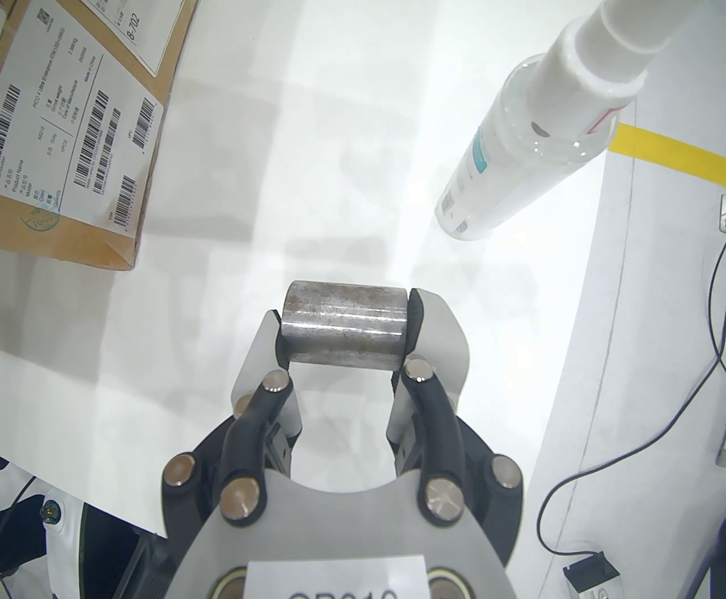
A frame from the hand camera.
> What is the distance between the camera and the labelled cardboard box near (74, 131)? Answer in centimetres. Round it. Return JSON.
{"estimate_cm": 14}
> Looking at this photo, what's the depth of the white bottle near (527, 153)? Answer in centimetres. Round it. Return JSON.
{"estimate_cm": 9}
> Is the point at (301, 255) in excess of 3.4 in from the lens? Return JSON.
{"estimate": true}
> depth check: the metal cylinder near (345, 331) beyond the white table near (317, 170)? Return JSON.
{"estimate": false}
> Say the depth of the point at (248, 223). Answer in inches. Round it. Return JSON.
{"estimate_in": 7}
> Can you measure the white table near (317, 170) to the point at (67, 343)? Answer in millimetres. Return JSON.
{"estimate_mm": 234}
